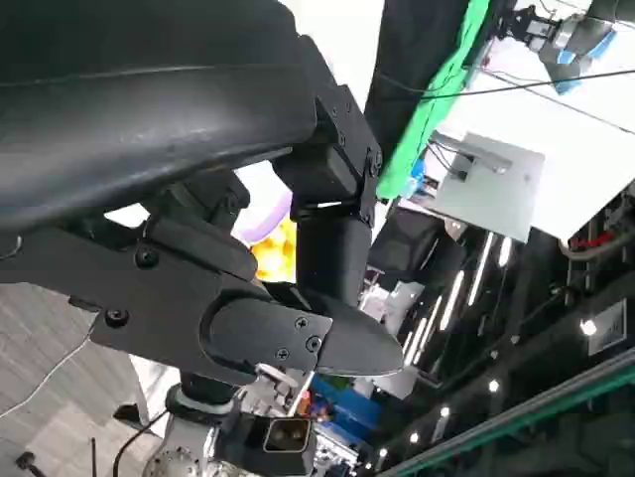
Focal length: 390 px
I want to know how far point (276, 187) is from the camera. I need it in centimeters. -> That's 47 cm.
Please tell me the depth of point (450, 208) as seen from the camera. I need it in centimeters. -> Somewhere near 146 cm.
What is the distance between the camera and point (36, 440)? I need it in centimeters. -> I'd estimate 150 cm.
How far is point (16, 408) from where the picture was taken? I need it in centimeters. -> Roughly 134 cm from the viewpoint.
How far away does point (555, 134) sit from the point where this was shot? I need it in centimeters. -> Approximately 204 cm.
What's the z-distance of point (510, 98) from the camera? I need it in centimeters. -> Roughly 204 cm.
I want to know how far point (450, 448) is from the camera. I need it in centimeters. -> It's roughly 409 cm from the lens.
